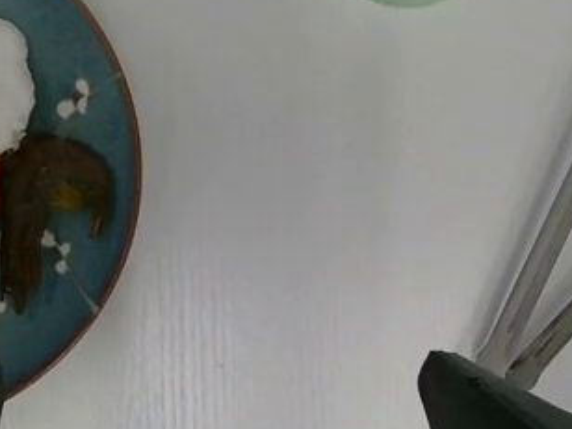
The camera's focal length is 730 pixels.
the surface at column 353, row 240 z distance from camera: 14.4 inches
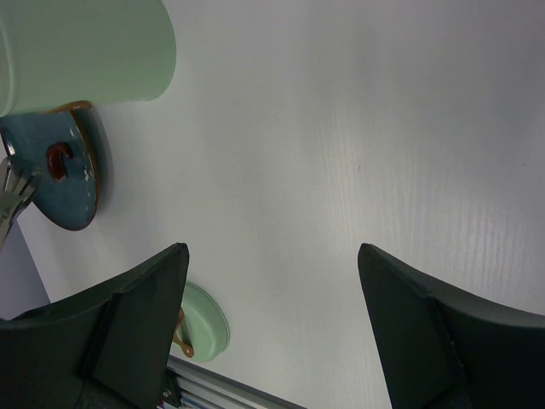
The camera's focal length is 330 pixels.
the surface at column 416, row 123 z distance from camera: 8.8 inches
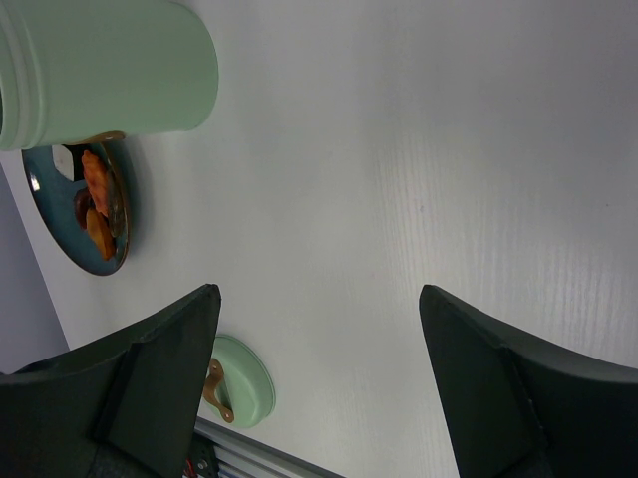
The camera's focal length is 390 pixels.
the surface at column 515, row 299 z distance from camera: 9.9 inches
